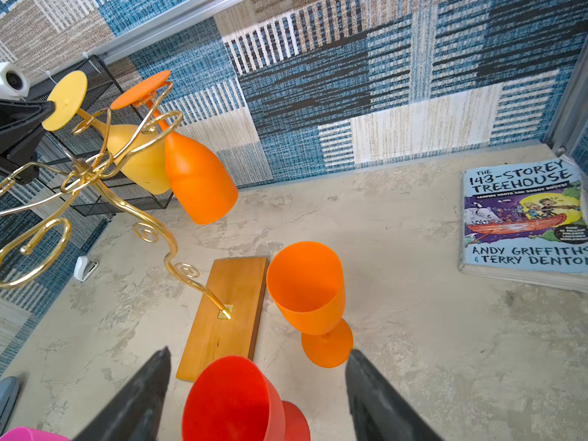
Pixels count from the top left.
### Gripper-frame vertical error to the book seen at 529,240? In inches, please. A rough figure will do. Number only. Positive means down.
3

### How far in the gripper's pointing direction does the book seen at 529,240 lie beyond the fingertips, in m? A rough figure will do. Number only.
0.24

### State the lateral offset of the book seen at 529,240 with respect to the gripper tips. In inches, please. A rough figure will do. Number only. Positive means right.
14

